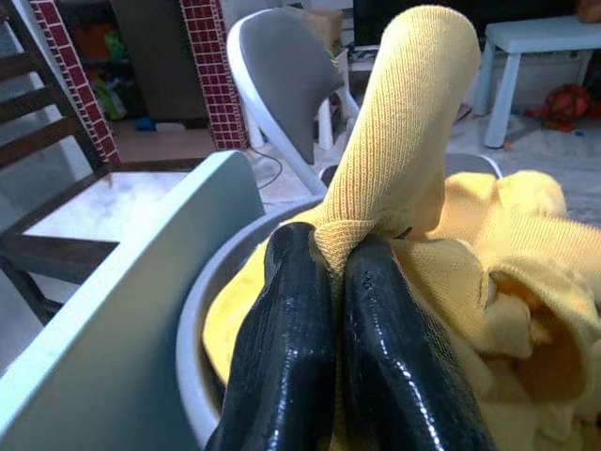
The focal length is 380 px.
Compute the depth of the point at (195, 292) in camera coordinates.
Roughly 32.9 cm.
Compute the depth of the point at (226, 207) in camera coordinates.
Roughly 42.4 cm.
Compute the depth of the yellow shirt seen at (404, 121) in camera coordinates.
Roughly 9.1 cm.
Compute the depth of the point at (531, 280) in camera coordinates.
Roughly 11.1 cm.
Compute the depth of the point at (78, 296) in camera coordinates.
Roughly 26.0 cm.
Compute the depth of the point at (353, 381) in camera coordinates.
Roughly 6.4 cm.
